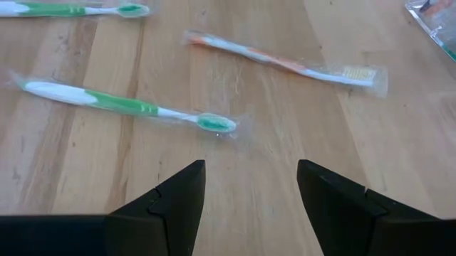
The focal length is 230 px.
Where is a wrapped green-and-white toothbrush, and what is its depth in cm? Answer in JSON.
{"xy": [128, 107], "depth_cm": 19.0}
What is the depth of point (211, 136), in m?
0.189
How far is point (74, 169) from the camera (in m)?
0.167
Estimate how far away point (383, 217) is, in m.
0.057
